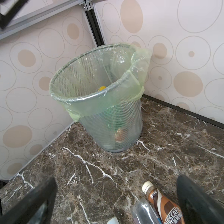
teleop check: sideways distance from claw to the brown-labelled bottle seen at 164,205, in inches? 4.6 inches to the right.
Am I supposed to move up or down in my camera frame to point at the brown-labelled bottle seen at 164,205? Down.
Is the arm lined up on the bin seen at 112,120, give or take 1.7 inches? No.
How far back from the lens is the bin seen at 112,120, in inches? 13.6 inches.
